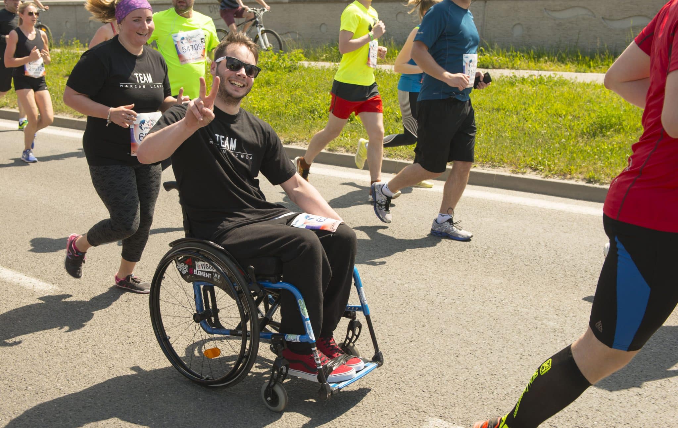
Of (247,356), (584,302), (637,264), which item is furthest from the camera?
(584,302)

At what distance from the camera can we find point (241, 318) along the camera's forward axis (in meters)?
3.02

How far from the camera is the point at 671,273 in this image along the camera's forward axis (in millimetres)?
2176

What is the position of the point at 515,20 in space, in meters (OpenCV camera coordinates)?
(3.42, -3.77, 13.14)

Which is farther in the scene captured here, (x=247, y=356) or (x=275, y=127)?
(x=275, y=127)

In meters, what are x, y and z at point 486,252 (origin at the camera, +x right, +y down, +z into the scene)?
(1.16, 0.30, 5.31)

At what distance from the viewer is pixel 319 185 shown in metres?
7.42

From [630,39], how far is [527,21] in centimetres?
191

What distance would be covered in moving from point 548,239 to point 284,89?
680 centimetres

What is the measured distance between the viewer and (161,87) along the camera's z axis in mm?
4441

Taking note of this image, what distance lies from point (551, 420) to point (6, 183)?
254 inches

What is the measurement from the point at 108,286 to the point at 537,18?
10.7 metres

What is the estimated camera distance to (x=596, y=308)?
2314 mm

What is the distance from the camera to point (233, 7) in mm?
13320

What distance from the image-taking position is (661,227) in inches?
85.2

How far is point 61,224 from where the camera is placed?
600 centimetres

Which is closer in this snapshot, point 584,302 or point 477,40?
point 584,302

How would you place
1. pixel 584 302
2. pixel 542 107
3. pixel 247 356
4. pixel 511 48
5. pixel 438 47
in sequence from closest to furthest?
pixel 247 356
pixel 584 302
pixel 438 47
pixel 542 107
pixel 511 48

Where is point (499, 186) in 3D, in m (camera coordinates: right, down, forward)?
(1.73, -0.30, 7.30)

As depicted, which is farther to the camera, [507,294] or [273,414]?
[507,294]

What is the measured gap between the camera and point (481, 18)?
13461mm

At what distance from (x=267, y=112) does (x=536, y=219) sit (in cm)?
527

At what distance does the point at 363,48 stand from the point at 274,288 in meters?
4.12
